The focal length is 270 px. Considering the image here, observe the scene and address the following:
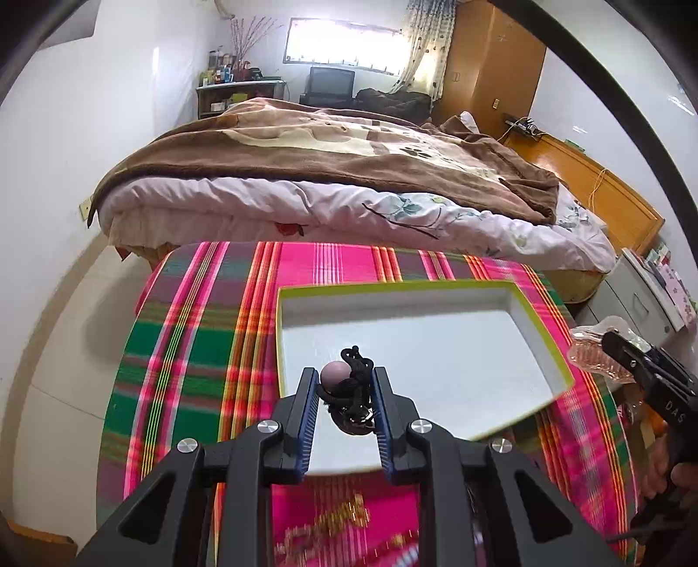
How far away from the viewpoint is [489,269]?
0.36 meters

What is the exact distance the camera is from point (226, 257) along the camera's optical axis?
288 millimetres

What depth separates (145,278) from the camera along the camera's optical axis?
34.91 inches

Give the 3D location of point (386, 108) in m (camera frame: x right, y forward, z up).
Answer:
(0.346, 1.815, 1.667)

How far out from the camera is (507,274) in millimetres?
361

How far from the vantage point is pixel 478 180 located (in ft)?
2.90

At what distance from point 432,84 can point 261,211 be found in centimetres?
254.5

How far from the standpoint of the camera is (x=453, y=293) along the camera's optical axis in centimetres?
27.6

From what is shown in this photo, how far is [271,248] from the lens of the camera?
1.019 ft

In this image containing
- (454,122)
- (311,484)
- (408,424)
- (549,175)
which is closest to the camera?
(408,424)

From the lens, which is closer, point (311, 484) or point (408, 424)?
point (408, 424)

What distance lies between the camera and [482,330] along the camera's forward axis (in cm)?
26.9

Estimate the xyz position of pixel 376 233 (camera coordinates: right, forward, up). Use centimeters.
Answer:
(6.7, 57.6, 15.6)

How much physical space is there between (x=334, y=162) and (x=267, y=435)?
747 mm

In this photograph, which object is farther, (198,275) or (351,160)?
(351,160)

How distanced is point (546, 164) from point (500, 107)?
63.1cm

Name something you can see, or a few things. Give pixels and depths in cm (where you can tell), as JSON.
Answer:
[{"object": "box", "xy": [541, 349], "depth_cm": 24.4}, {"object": "black corded hair tie", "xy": [352, 399]}]

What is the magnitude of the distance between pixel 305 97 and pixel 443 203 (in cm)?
221.8
